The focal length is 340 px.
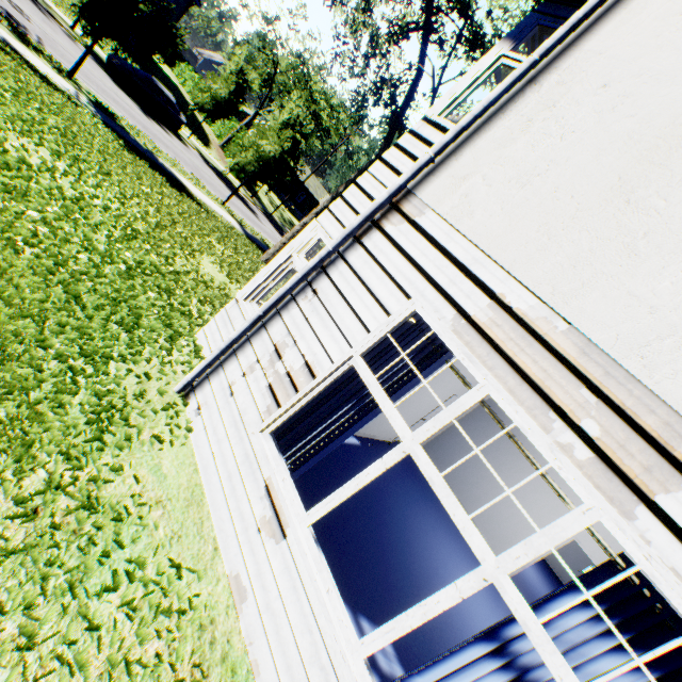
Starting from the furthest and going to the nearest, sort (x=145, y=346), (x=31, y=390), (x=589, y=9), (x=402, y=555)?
(x=402, y=555)
(x=145, y=346)
(x=589, y=9)
(x=31, y=390)

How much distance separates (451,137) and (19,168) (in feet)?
20.3

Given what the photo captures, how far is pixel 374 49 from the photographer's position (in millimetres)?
16906

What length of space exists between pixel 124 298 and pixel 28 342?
5.38 feet

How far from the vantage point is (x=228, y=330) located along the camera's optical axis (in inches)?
193

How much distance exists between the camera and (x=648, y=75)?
2.65 metres

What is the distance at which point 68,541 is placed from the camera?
220cm

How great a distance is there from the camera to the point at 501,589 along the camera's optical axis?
2.13m

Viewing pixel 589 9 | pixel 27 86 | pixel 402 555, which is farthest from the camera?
pixel 27 86

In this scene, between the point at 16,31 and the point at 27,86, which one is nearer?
the point at 27,86

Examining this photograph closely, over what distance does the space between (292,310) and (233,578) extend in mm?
2550

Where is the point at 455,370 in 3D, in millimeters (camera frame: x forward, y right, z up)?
(2943, 989, -253)

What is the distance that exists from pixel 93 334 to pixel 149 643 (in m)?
2.80

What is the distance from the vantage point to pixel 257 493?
3172mm

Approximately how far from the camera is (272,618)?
274cm

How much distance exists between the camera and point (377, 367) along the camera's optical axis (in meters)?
3.24

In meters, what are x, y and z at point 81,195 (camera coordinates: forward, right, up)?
(5.93, -4.51, 2.53)

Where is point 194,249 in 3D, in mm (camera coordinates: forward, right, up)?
(8812, -3787, 2355)

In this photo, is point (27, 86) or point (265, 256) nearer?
point (27, 86)

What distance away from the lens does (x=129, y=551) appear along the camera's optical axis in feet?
8.23

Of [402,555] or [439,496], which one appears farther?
[402,555]

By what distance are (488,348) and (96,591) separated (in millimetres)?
3110

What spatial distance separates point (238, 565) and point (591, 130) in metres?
4.71
